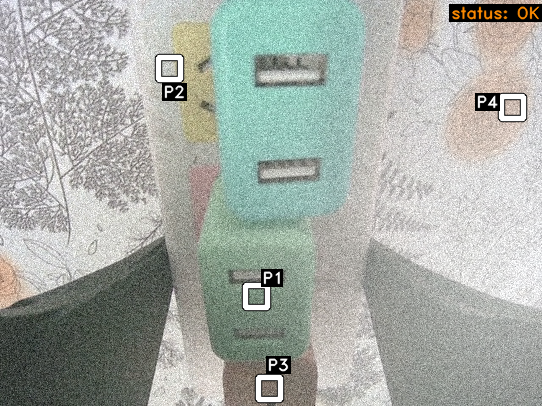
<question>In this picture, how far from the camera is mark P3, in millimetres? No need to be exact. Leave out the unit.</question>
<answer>104</answer>
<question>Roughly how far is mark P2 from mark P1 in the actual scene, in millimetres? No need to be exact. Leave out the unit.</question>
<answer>68</answer>
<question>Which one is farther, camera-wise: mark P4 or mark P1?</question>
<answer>mark P4</answer>
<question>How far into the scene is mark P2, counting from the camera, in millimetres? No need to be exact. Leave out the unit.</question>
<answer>95</answer>
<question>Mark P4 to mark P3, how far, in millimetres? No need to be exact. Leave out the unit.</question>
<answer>155</answer>
